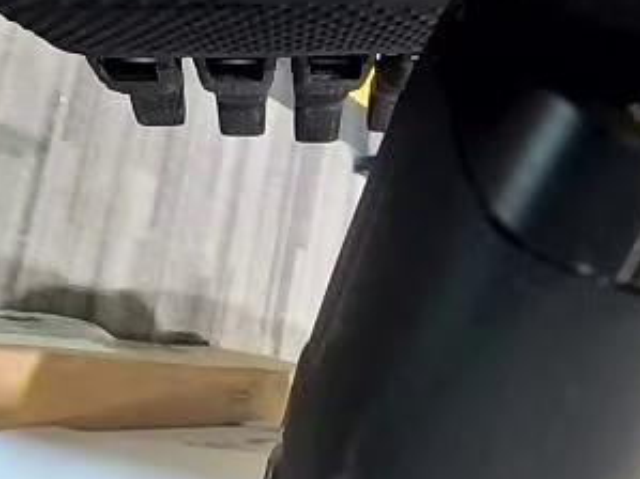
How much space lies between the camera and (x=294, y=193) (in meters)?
0.933

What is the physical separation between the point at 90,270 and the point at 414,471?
2.130ft

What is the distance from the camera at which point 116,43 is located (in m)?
0.089

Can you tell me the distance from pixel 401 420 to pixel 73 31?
66mm

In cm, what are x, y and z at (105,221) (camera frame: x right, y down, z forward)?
(-23.0, -2.0, 68.5)

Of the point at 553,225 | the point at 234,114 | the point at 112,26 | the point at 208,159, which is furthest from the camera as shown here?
the point at 208,159

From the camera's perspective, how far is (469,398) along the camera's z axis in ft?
0.226

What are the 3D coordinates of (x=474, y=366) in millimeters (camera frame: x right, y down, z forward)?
(15, 13, 67)

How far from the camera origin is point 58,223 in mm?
642

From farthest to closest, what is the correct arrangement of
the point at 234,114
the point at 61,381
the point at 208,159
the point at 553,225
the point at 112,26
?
the point at 208,159, the point at 61,381, the point at 234,114, the point at 112,26, the point at 553,225

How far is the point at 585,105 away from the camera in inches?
2.12

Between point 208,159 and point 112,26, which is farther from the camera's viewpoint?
point 208,159

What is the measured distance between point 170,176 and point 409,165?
2.346 feet

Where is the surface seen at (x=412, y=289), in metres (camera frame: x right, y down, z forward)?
(0.009, 0.005, 0.067)

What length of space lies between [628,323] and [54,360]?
0.476m

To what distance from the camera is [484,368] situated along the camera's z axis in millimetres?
67

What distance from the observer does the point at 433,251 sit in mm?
64

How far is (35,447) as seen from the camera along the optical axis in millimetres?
397

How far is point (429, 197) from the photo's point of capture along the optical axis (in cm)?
6.4

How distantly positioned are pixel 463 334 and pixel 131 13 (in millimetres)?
56

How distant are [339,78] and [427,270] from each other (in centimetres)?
8.0

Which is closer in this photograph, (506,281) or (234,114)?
(506,281)
